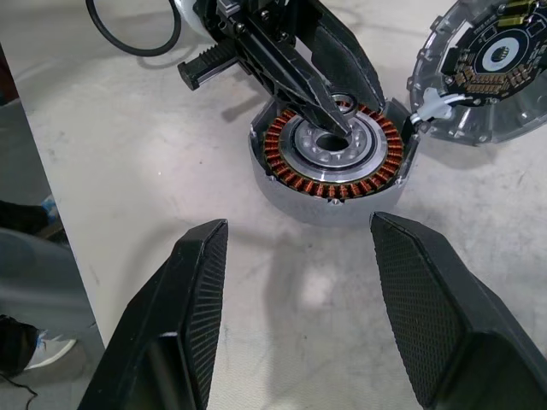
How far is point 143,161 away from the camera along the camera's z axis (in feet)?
0.73

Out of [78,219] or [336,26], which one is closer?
[336,26]

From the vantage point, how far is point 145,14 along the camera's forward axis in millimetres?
325

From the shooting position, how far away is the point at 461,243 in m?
0.18

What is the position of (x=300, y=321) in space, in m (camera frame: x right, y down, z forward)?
(0.015, 0.056, 0.162)

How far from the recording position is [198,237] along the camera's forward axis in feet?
0.28

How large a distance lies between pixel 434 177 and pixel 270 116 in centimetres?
10.5

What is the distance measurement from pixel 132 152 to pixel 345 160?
0.472 feet

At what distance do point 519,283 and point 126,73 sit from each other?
12.02 inches

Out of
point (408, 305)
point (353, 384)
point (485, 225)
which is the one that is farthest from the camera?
point (485, 225)

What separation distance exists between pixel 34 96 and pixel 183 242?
0.27 meters

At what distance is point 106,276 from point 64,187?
0.08 m

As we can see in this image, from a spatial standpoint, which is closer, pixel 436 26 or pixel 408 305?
pixel 408 305

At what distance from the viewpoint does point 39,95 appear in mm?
272

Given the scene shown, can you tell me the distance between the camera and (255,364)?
153mm

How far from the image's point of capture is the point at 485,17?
167 millimetres

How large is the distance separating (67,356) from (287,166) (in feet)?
3.17

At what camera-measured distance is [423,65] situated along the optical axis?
19.0 cm

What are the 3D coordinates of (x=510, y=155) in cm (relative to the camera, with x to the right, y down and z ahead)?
(14.8, -3.0, 20.5)

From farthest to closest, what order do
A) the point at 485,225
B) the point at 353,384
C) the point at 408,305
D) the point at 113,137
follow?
the point at 113,137 → the point at 485,225 → the point at 353,384 → the point at 408,305

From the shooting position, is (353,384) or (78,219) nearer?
(353,384)

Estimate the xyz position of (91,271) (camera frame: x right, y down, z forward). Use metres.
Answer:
(-0.098, 0.037, 0.185)

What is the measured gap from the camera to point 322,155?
183 millimetres
